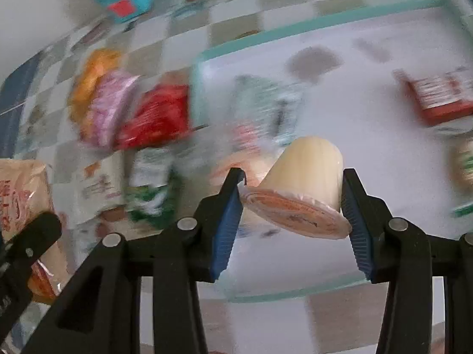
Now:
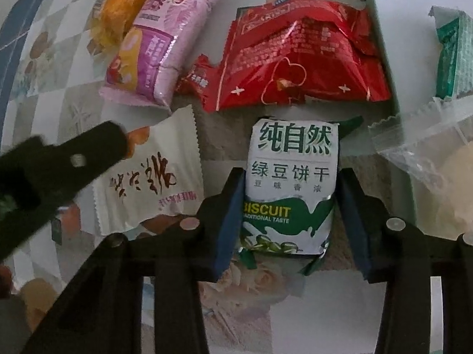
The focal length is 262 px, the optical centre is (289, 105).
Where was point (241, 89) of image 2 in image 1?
[134, 137]
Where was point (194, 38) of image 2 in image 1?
[120, 113]
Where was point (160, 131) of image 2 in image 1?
[105, 162]
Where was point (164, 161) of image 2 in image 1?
[106, 176]
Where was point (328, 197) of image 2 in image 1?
[165, 185]
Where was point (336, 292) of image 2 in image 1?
hidden
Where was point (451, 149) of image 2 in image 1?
[196, 156]
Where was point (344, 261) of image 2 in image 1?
hidden
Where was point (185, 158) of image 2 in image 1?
[115, 174]
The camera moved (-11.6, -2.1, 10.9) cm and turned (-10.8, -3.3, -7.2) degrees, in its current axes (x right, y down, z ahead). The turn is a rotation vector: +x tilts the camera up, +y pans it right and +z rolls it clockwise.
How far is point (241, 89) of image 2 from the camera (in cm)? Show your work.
In image 1: (134, 137)
Lens distortion: too large to triangulate
Depth by eye ≈ 11.7 cm
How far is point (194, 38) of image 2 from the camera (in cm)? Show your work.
In image 1: (120, 113)
Lens distortion: too large to triangulate
Depth by eye ≈ 15.3 cm
